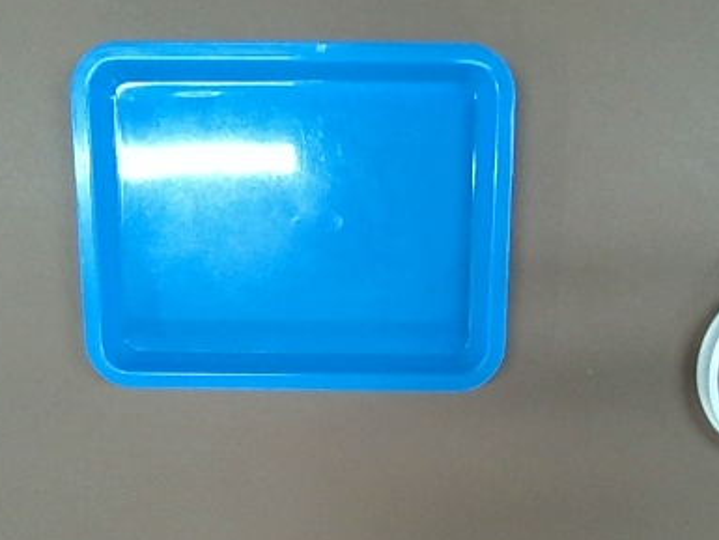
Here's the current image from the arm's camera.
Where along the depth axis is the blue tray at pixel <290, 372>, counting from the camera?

22.8in

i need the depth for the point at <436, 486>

24.0in

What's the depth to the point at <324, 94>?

22.8in

